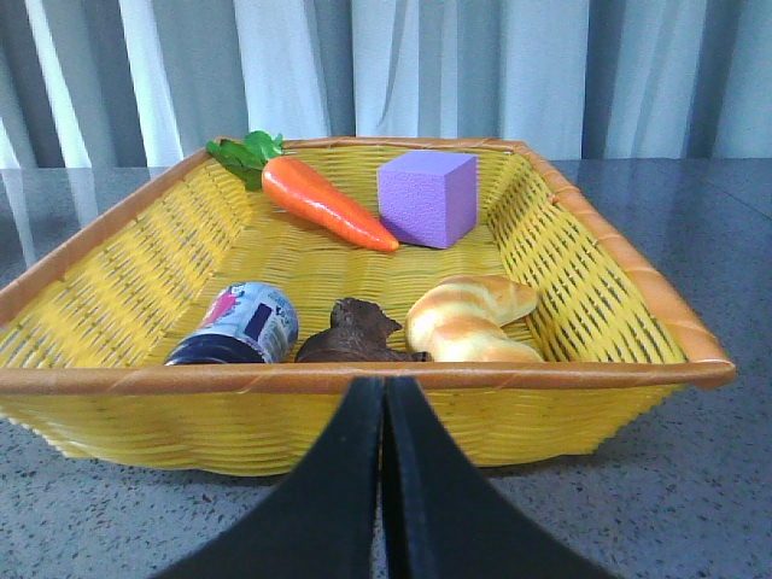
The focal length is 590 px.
required jaw opening for the purple cube - 0.080 m
the small can depth value - 0.273 m
distance from camera to the purple cube - 0.441 m
